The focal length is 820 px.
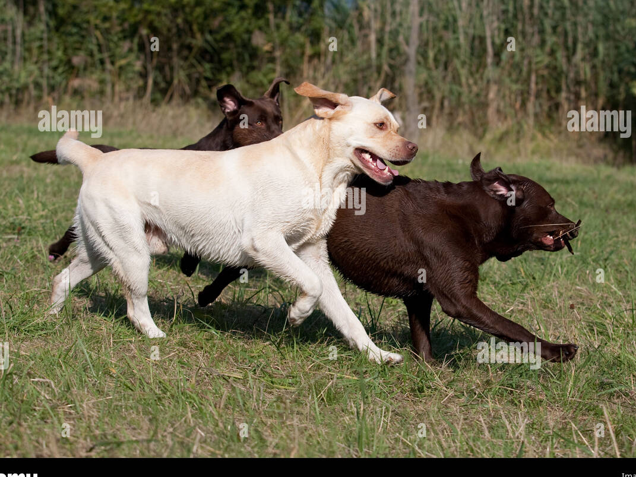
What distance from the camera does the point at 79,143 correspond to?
187 inches

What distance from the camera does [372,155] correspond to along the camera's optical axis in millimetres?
4236

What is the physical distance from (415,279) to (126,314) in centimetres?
176

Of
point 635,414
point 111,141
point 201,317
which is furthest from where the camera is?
point 111,141

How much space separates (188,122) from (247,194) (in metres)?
10.2

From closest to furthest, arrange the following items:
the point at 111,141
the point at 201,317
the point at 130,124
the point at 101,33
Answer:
the point at 201,317, the point at 111,141, the point at 130,124, the point at 101,33

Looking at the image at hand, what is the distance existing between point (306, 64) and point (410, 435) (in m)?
12.9

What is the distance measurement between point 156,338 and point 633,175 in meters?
9.50

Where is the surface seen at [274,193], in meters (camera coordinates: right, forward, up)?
(-0.22, 4.17, 0.23)

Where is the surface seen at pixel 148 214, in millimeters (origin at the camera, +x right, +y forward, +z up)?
(-904, 4400, 127)

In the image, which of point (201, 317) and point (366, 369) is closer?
point (366, 369)

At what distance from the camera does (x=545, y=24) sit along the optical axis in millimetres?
14629

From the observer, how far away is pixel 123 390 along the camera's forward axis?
3695 mm

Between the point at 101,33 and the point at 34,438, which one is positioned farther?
the point at 101,33

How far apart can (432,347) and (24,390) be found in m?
2.27

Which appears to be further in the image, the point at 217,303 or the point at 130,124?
the point at 130,124

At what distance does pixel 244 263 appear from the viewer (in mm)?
4354

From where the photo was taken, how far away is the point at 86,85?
1588 cm

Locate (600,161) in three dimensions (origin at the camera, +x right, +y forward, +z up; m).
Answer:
(5.15, 14.83, 1.41)

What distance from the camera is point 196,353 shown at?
4.28m

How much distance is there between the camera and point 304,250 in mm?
4468

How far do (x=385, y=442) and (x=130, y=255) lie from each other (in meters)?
1.81

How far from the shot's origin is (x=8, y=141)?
426 inches
